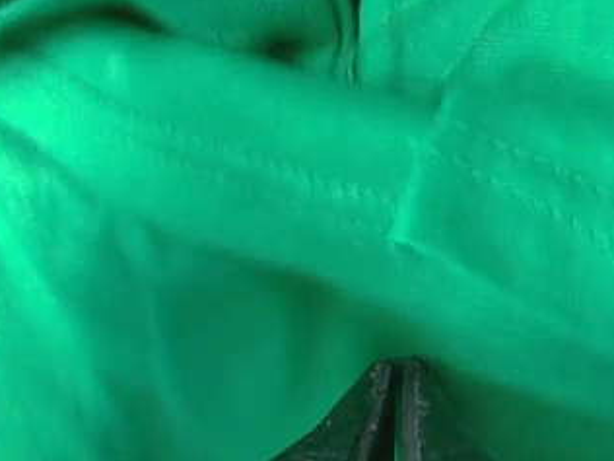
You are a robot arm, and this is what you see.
**Question:** What distance separates point 405,286 from the camera?
A) 4.0 centimeters B) 13.0 centimeters C) 2.3 centimeters D) 7.3 centimeters
**Answer:** B

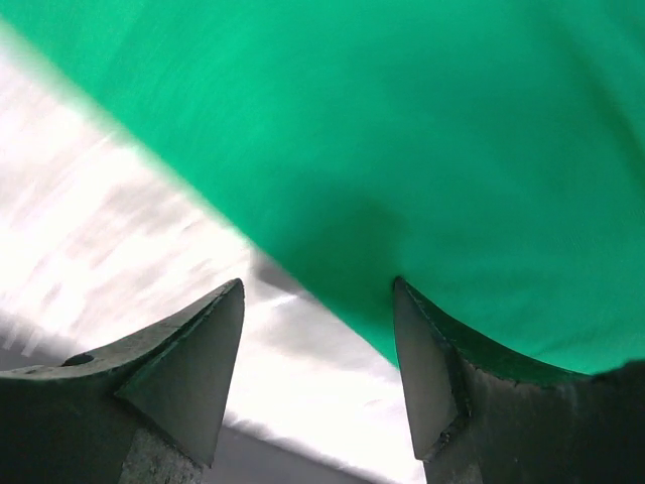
**Question:** What distance separates point 9,183 from the camera?
A) 25.4 centimeters B) 15.4 centimeters
**Answer:** B

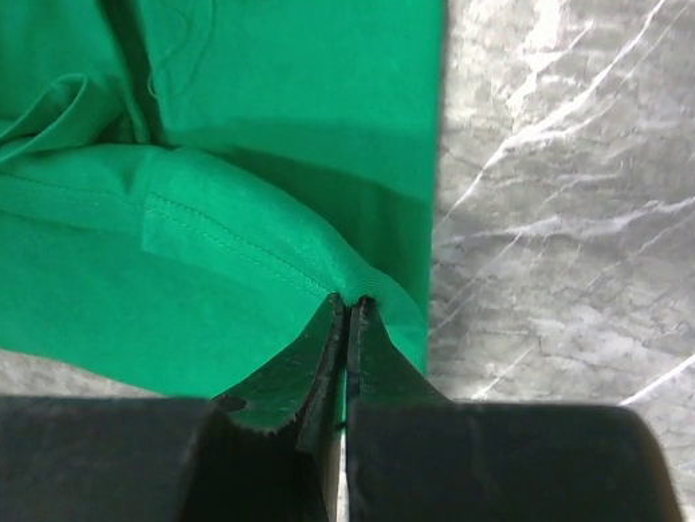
**Question:** What distance separates point 404,250 from the camera?
A) 6.2 centimeters B) 20.3 centimeters C) 9.2 centimeters D) 13.7 centimeters
**Answer:** B

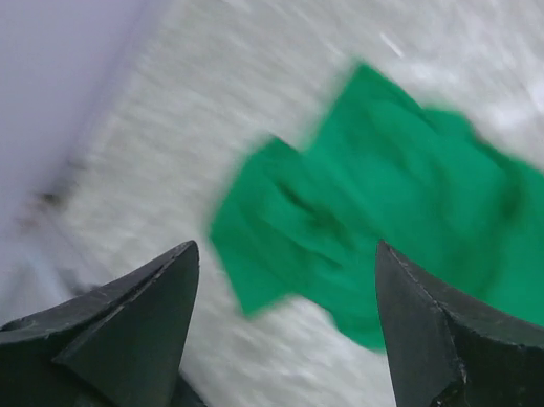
**Question:** What distance separates point 87,26 from the camera?
A) 103.9 centimeters B) 194.8 centimeters C) 55.4 centimeters
**Answer:** C

